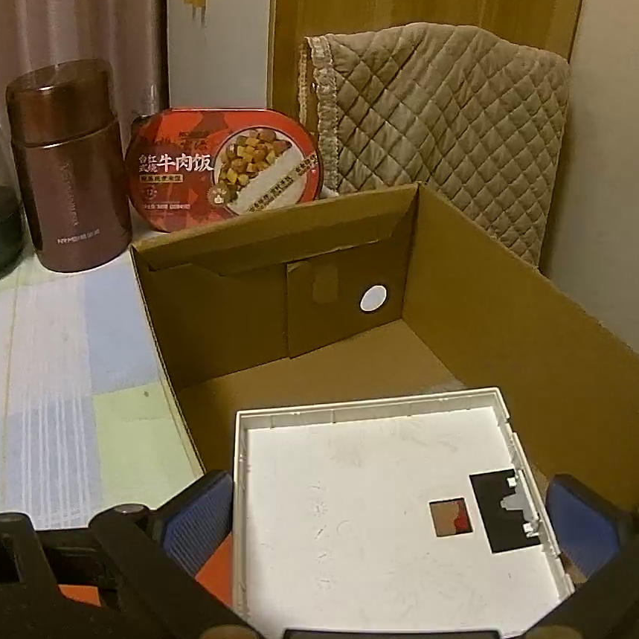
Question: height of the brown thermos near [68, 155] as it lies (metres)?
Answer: About 0.185 metres.

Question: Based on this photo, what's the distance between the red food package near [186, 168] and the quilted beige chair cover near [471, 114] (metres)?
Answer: About 0.384 metres.

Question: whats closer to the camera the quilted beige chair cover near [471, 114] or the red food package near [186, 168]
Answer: The red food package.

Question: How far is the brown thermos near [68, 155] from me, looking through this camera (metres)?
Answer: About 0.420 metres.

